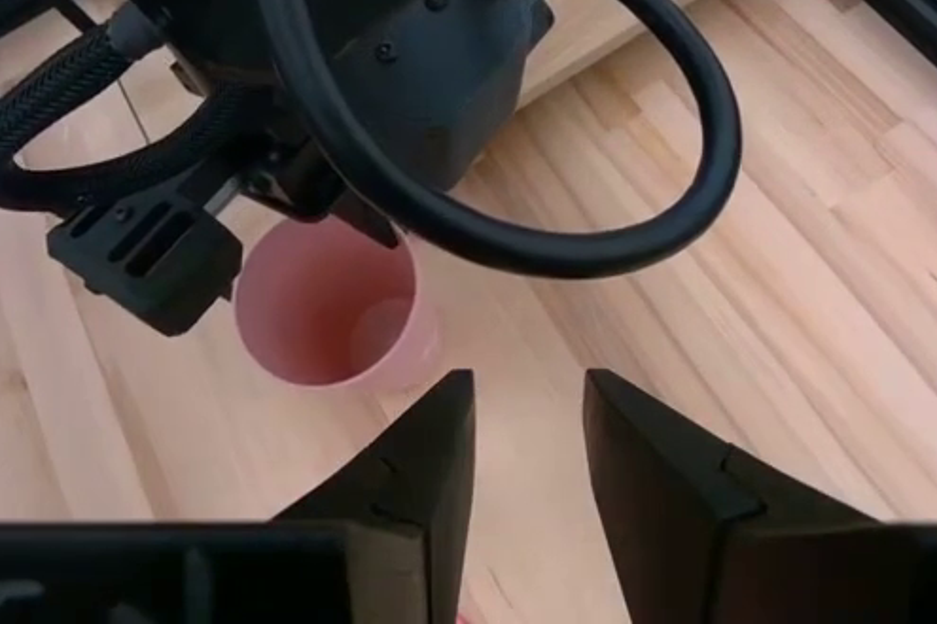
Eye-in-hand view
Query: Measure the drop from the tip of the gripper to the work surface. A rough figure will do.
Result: ~23 cm
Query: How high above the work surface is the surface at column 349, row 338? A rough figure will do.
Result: ~2 cm
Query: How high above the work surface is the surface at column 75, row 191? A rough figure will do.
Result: ~21 cm
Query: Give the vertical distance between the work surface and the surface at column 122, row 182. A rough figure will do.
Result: ~21 cm
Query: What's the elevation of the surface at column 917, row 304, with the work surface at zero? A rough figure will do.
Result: ~0 cm
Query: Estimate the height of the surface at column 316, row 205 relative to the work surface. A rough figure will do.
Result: ~17 cm
